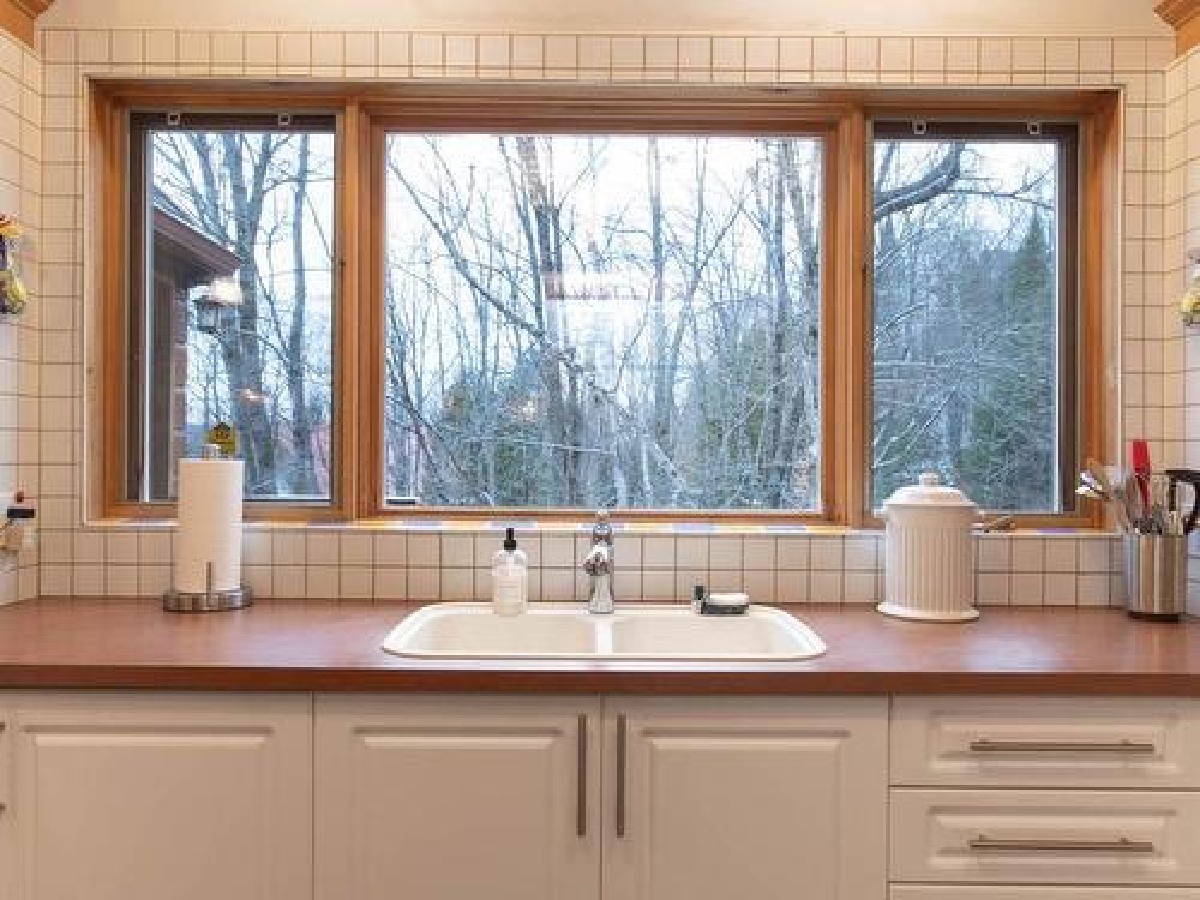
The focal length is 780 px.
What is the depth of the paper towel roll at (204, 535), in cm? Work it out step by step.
Opposite edges: (208, 459), (205, 593)
True span ≈ 30.5 cm
Span in pixels = sqrt((208 - 205)^2 + (593 - 459)^2) = 134 px
Distance = focal length * true span / span in pixels = 780 * 30.5 / 134 = 177.5 cm
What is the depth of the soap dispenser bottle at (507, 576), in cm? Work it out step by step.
Opposite edges: (510, 527), (509, 615)
True span ≈ 20.2 cm
Span in pixels = sqrt((510 - 509)^2 + (615 - 527)^2) = 88 px
Distance = focal length * true span / span in pixels = 780 * 20.2 / 88 = 179.0 cm
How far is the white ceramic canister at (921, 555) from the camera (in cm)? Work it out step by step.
Opposite edges: (928, 471), (928, 621)
True span ≈ 33.3 cm
Span in pixels = 621 - 471 = 150 px
Distance = focal length * true span / span in pixels = 780 * 33.3 / 150 = 173.2 cm
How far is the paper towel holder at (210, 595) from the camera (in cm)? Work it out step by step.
Opposite edges: (162, 598), (251, 590)
True span ≈ 20.4 cm
Span in pixels = sqrt((251 - 162)^2 + (598 - 590)^2) = 89 px
Distance = focal length * true span / span in pixels = 780 * 20.4 / 89 = 178.8 cm
